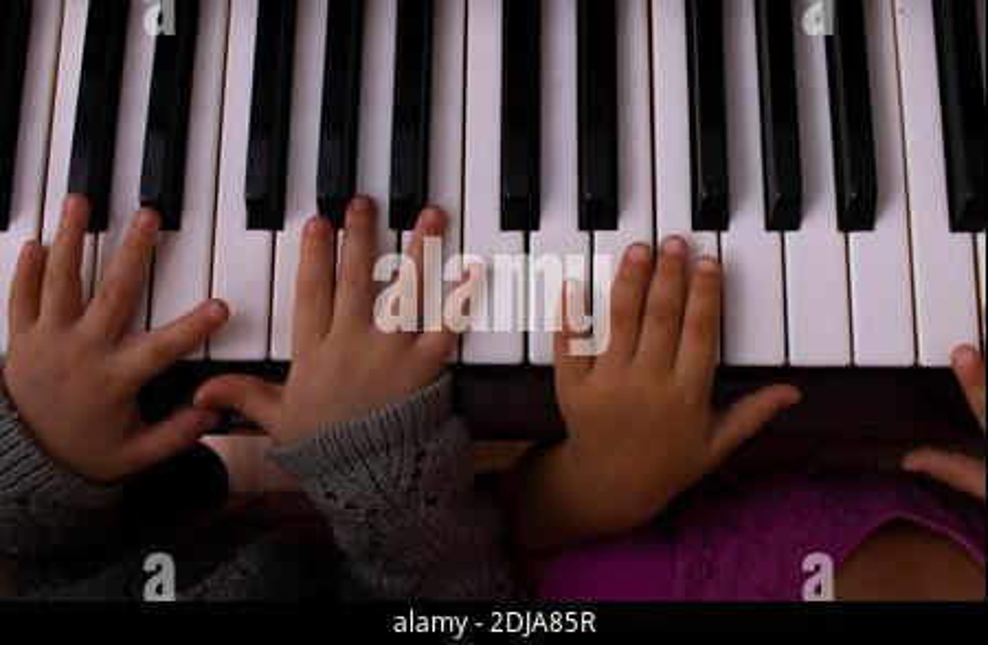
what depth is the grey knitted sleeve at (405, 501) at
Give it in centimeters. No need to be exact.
49 centimeters
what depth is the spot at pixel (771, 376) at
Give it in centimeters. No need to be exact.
48 centimeters
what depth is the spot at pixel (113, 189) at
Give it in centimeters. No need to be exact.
50 centimeters
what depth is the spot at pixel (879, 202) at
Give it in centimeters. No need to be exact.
48 centimeters
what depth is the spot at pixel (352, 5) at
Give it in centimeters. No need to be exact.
50 centimeters
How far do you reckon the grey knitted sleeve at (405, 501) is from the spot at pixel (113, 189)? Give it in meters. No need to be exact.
0.15 meters
